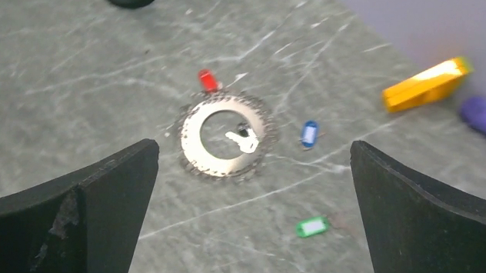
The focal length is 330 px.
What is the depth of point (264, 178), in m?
0.521
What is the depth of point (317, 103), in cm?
59.1
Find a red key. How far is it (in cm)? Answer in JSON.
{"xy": [210, 84], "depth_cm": 58.3}
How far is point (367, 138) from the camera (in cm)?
57.1
